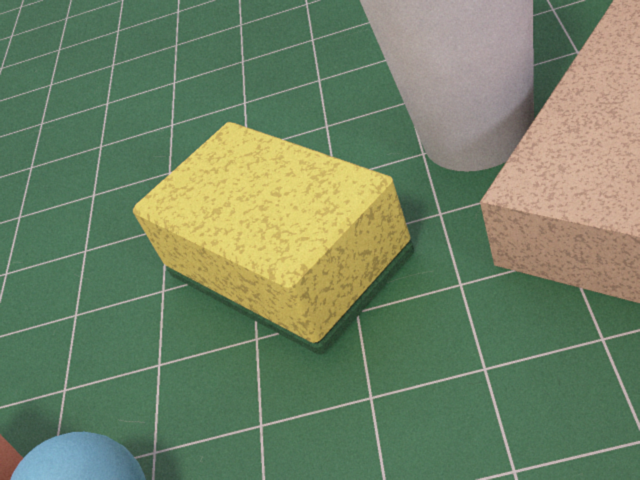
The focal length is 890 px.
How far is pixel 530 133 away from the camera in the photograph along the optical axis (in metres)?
0.315

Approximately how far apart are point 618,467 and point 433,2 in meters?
0.157

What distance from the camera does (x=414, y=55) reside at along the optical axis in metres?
0.319

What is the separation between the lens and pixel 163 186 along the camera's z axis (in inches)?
13.59

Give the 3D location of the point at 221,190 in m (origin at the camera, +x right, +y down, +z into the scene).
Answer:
(-0.037, -0.018, 0.333)

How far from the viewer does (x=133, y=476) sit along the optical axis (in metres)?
0.269

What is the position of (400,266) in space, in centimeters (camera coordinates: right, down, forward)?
(3.0, 1.0, 33.2)

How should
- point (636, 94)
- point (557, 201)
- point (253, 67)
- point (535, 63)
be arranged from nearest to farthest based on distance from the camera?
point (557, 201) → point (636, 94) → point (535, 63) → point (253, 67)

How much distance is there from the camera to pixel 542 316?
0.300 m

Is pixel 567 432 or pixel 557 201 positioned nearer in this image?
pixel 567 432

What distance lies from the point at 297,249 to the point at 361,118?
125mm

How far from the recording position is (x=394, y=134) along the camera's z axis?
1.283 feet

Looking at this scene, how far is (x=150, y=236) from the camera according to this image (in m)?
0.348

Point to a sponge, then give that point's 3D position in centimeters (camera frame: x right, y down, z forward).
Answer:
(278, 232), at (-1.4, -0.3, 30.7)

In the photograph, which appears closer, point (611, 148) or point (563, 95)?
point (611, 148)

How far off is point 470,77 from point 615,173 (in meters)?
0.064

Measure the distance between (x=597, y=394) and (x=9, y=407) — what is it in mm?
216

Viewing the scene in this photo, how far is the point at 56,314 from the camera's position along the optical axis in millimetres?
372
